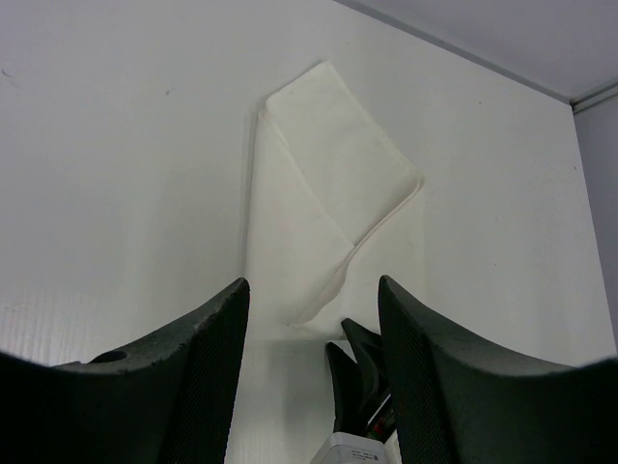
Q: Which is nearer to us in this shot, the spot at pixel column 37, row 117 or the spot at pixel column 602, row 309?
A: It looks like the spot at pixel column 37, row 117 is nearer.
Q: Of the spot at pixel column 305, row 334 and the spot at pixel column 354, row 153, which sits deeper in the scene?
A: The spot at pixel column 354, row 153 is the more distant one.
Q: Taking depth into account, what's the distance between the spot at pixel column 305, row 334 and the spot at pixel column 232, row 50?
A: Looks like 32.0 centimetres.
